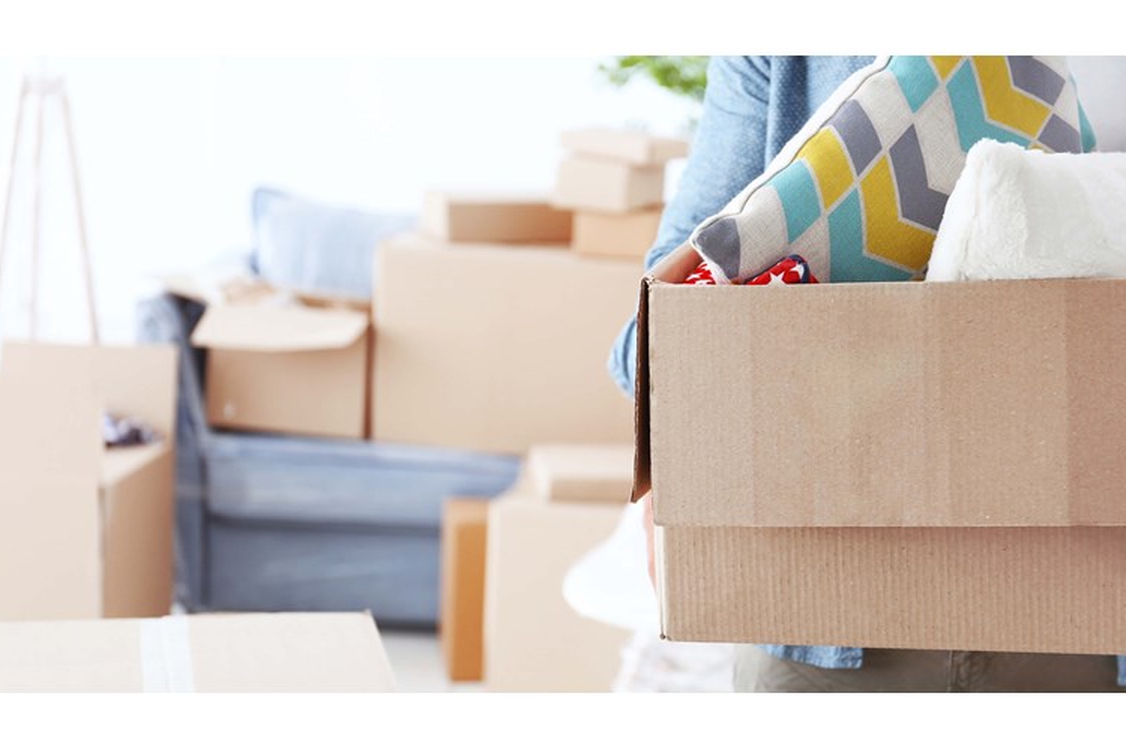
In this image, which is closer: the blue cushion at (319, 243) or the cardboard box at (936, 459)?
the cardboard box
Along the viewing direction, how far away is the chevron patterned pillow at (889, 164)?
1.86 m
